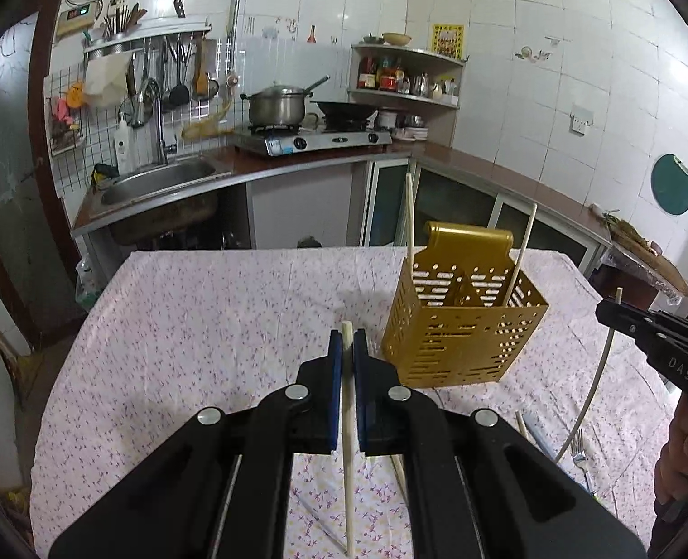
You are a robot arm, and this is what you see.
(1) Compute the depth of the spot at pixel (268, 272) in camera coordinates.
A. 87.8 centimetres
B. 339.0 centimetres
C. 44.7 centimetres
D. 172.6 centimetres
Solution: C. 44.7 centimetres
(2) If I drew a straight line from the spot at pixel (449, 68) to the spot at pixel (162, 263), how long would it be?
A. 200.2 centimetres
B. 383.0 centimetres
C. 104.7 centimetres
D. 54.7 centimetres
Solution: A. 200.2 centimetres
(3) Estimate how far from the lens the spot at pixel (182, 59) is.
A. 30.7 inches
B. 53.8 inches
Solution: A. 30.7 inches
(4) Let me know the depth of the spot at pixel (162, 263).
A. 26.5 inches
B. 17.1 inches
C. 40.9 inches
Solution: B. 17.1 inches
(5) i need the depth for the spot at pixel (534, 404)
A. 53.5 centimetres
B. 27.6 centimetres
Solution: B. 27.6 centimetres
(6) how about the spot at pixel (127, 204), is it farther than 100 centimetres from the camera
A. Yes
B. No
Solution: B. No
